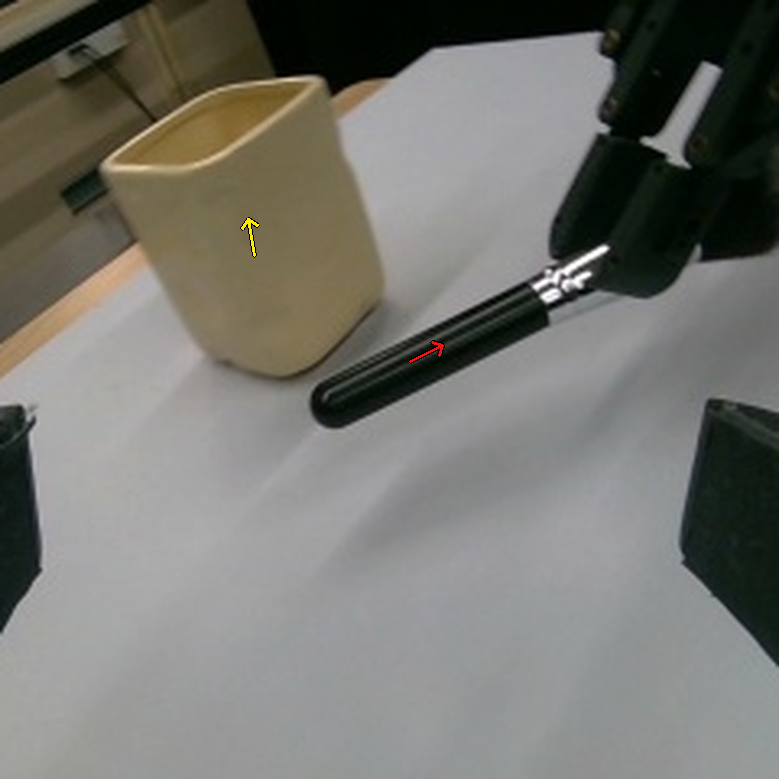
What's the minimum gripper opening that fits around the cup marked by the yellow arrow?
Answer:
9.7 centimetres
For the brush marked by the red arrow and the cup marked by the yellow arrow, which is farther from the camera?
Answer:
The cup
